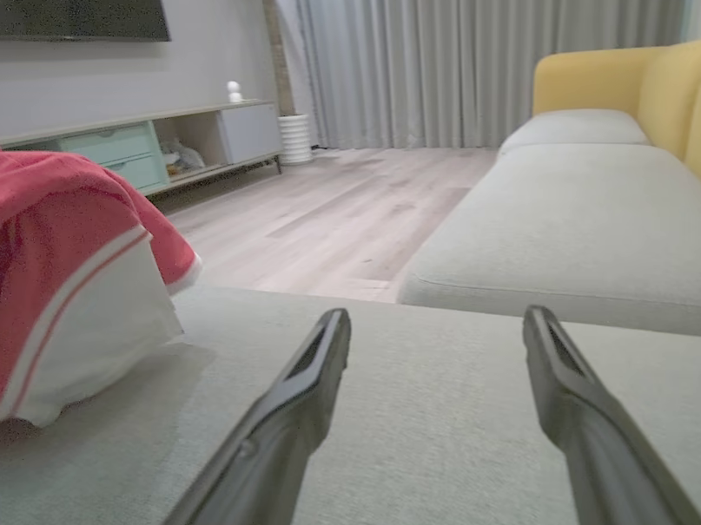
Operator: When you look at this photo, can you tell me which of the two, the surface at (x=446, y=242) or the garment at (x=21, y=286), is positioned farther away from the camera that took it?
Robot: The surface at (x=446, y=242) is deeper.
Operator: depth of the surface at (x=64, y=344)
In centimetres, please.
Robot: Close to 34 cm.
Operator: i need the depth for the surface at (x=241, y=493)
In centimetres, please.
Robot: It's roughly 6 cm from the lens.
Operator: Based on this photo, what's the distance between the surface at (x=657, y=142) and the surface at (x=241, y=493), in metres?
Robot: It comes to 1.97 m.
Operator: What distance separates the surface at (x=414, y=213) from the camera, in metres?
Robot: About 2.04 m from the camera.
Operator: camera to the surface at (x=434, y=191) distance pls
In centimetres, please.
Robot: About 238 cm.
